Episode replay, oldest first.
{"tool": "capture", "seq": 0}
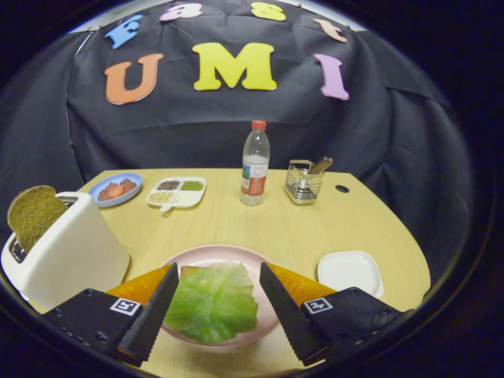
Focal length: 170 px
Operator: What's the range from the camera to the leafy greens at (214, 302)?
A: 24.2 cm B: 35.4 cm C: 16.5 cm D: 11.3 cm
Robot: C
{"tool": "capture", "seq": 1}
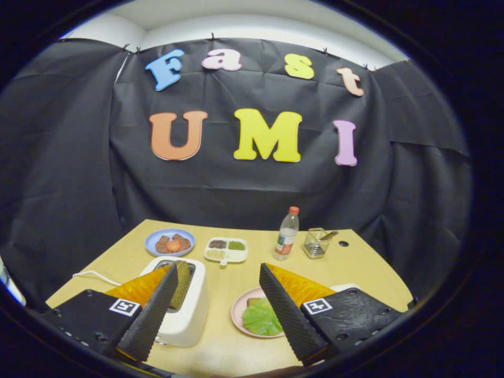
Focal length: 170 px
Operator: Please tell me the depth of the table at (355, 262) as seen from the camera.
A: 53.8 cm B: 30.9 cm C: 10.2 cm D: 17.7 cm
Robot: A
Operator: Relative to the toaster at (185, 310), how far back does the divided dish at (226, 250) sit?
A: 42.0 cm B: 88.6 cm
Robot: A
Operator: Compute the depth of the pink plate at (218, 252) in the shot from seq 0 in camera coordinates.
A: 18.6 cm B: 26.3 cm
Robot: B
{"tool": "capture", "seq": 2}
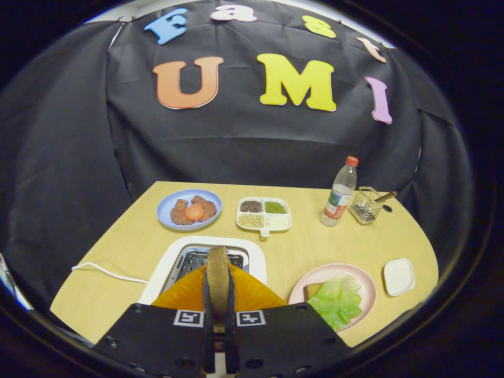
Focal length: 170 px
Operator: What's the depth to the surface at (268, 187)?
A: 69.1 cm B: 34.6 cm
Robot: A
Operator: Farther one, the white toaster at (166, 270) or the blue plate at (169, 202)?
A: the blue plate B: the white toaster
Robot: A
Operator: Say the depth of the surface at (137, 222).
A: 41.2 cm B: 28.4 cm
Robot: A
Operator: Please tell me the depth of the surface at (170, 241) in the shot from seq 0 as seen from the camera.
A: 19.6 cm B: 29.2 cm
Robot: B
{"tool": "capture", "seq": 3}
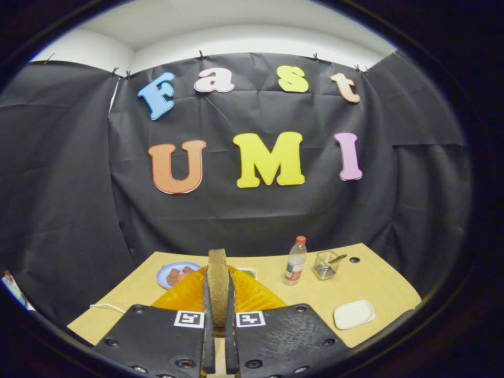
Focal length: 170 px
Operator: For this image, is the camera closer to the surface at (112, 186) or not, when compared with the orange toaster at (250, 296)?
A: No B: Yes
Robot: A
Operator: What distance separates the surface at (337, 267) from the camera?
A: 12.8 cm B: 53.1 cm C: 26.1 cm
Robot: B
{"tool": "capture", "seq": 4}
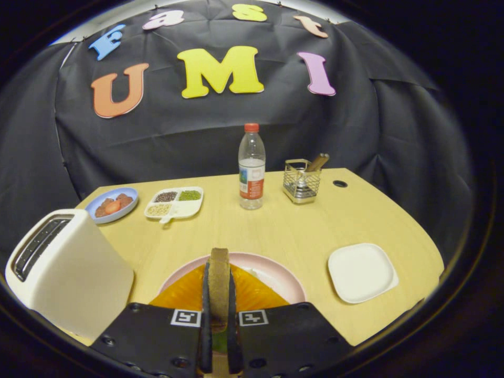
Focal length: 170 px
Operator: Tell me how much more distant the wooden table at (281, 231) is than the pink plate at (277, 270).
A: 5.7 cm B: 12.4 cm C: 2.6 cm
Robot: B
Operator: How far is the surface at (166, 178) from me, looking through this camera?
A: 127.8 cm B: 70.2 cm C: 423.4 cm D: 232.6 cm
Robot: B
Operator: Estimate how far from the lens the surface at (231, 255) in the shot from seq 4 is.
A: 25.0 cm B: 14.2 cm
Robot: A
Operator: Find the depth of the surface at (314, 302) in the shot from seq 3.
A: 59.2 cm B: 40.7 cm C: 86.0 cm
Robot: B
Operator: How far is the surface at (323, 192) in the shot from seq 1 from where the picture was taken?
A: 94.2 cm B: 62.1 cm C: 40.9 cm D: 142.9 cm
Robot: A
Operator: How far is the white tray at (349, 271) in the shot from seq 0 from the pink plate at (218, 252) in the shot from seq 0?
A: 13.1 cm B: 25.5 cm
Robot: B
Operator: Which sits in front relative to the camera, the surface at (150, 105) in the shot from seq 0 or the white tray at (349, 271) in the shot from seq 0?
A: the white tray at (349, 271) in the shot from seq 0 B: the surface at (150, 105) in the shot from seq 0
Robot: A
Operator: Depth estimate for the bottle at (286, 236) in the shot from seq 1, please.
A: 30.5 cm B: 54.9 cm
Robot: B
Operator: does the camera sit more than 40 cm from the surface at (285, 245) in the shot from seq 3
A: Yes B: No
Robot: A
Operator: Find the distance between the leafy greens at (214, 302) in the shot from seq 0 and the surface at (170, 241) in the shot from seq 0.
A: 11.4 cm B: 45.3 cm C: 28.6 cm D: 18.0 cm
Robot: D
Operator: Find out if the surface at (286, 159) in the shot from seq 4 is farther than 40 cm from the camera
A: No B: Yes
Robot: B
